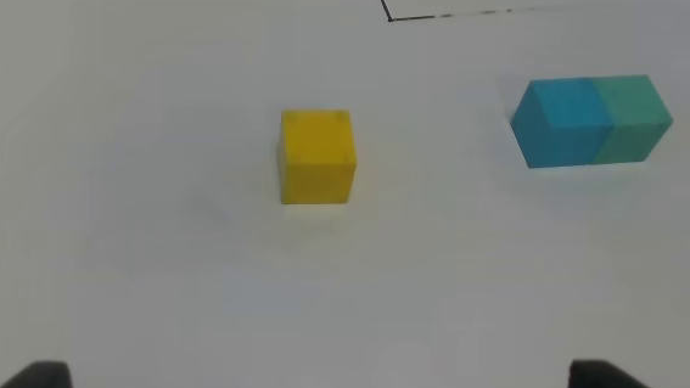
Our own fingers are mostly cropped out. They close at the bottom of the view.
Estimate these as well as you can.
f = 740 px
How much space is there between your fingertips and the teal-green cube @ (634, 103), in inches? Approximately 15.8 inches.
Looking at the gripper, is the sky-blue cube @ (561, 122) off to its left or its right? It's right for the sky-blue cube @ (561, 122).
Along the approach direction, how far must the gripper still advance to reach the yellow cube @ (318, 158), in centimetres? Estimated 28.6 centimetres.
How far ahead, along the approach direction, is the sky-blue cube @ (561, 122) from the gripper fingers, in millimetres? About 328 millimetres.
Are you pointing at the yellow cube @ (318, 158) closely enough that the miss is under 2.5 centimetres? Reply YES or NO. NO
